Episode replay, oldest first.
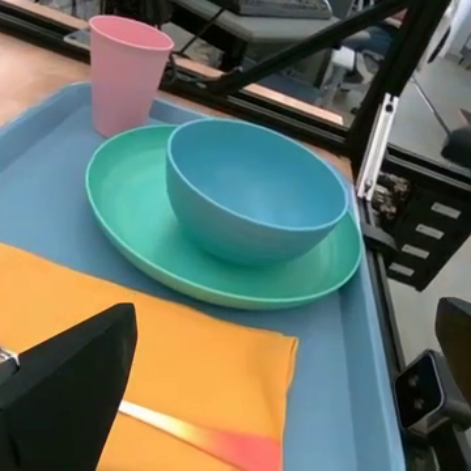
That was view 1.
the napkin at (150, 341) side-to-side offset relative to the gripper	left: 72 mm
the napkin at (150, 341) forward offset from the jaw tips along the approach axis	138 mm
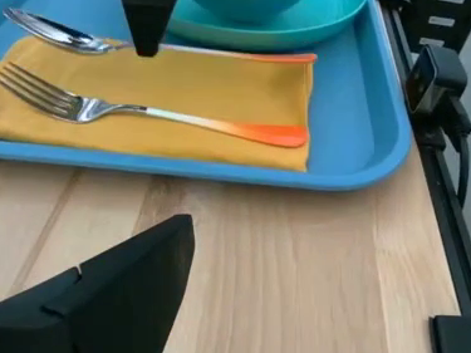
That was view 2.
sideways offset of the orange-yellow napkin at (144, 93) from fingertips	left: 124 mm
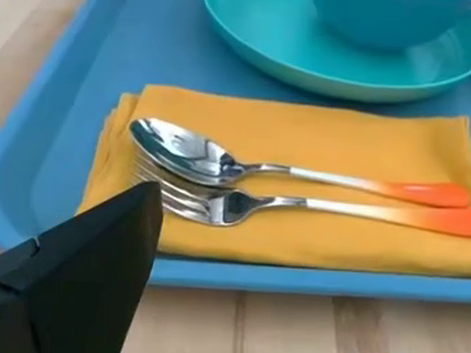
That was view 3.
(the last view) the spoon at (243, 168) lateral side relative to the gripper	left
